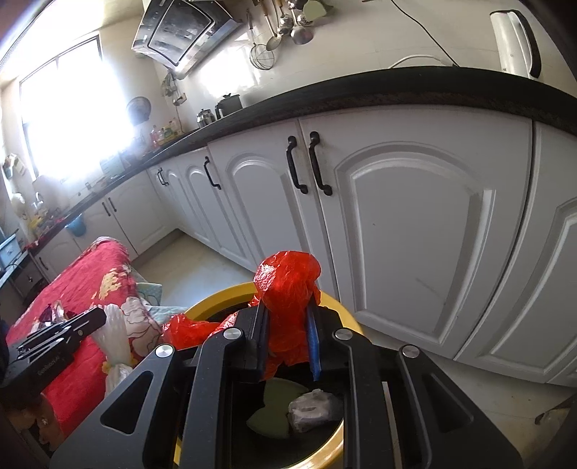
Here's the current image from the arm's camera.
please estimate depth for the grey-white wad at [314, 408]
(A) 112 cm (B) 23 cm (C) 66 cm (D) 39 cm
(B) 23 cm
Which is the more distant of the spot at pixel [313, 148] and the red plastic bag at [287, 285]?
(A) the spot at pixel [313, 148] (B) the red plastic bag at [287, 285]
(A) the spot at pixel [313, 148]
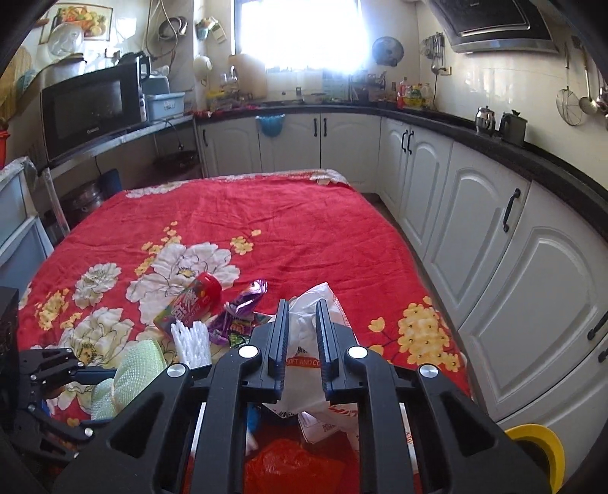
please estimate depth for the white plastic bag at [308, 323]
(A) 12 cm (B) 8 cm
(A) 12 cm
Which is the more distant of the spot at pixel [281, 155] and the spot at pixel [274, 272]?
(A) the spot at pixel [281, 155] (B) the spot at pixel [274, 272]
(A) the spot at pixel [281, 155]
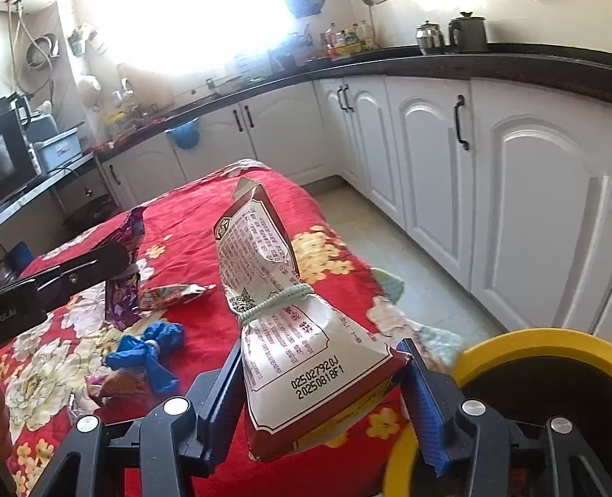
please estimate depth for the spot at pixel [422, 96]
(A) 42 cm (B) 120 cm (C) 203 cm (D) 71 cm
(D) 71 cm
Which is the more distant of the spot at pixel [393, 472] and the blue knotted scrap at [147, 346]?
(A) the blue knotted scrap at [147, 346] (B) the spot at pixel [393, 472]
(A) the blue knotted scrap at [147, 346]
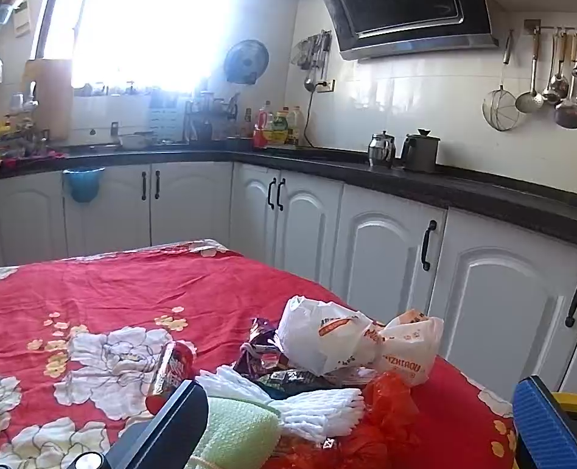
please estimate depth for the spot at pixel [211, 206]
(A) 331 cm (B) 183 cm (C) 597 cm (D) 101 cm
(B) 183 cm
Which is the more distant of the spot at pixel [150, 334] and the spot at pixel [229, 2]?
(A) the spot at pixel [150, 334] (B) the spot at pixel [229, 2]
(B) the spot at pixel [229, 2]
